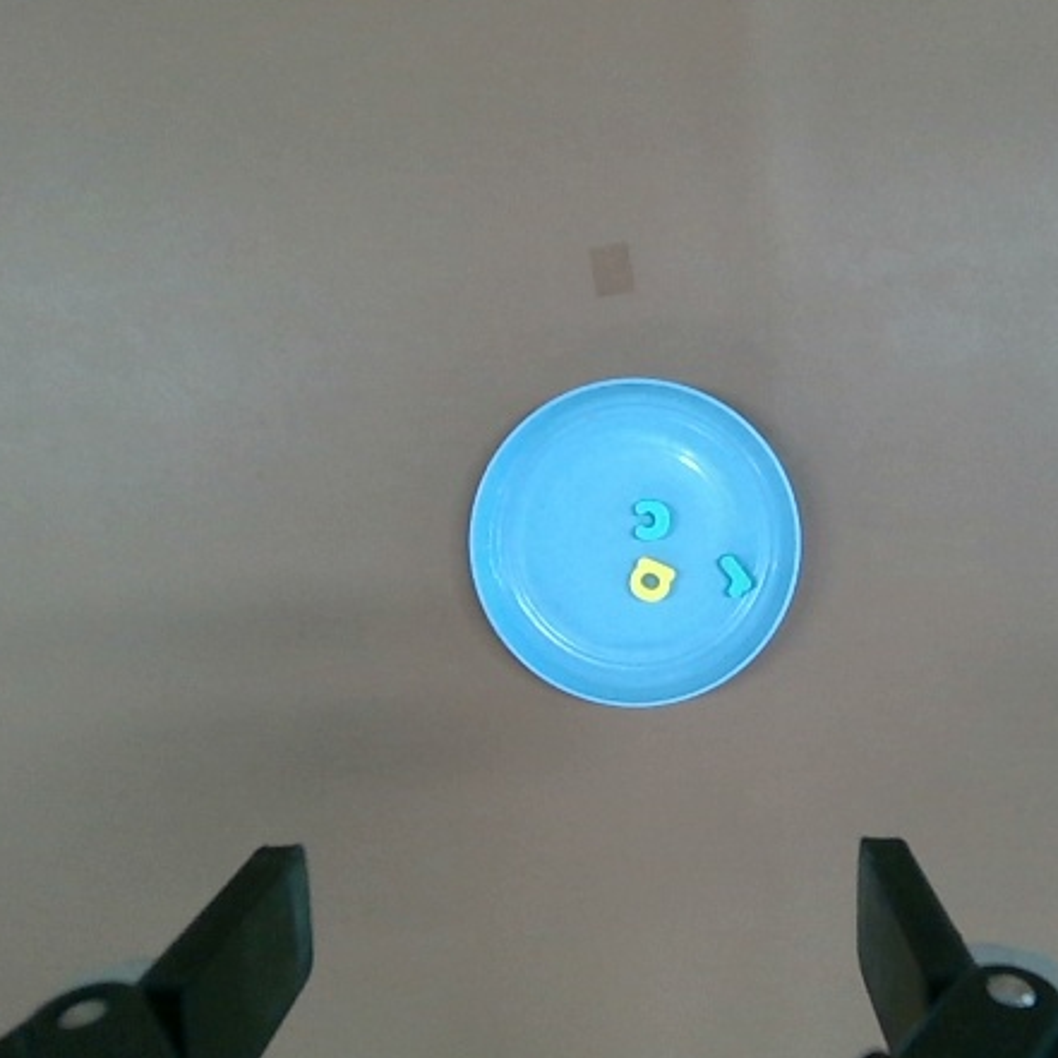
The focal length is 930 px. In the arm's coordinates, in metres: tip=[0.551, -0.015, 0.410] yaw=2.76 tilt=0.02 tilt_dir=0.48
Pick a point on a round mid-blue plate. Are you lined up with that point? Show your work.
Round mid-blue plate: at (632, 519)
Spot straight below the gripper: (641, 543)
Gap right in the picture ~ -0.005 m
Gap up in the picture ~ 0.015 m
Picture right, in the arm's axes = (cos(yaw), sin(yaw)) = (cos(2.76), sin(2.76)) = (-0.928, 0.372)
Picture up, in the arm's axes = (-sin(yaw), cos(yaw)) = (-0.372, -0.928)
Move = gap right * picture right + gap up * picture up = -0.005 * (-0.928, 0.372) + 0.015 * (-0.372, -0.928) = (-0.001, -0.016) m
New position = tip + move = (0.551, -0.015) + (-0.001, -0.016) = (0.550, -0.031) m
Length of the move = sqrt((-0.001)**2 + (-0.016)**2) = 0.016 m
Lined up (within 0.02 m)? 0.016 < 0.02, so yes
